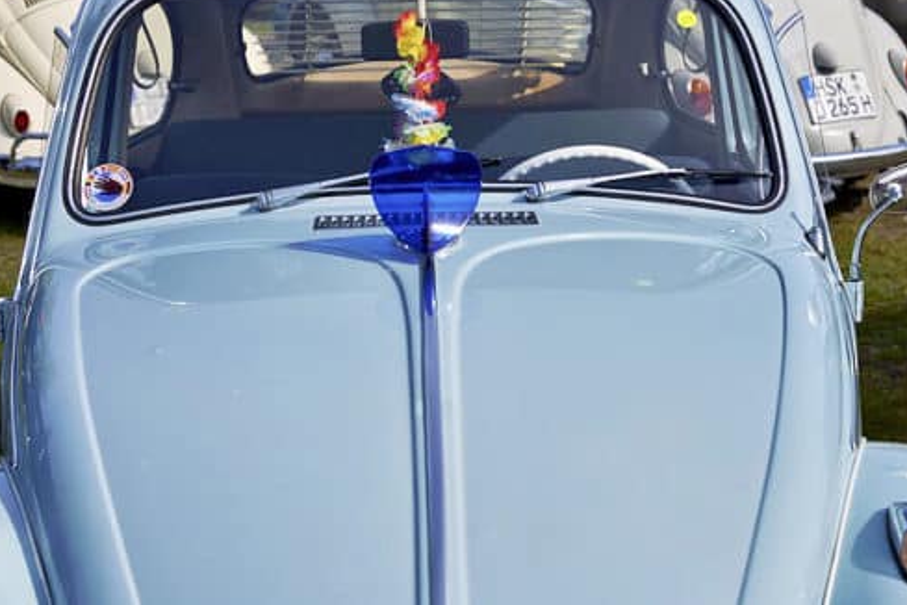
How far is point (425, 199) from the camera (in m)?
3.459
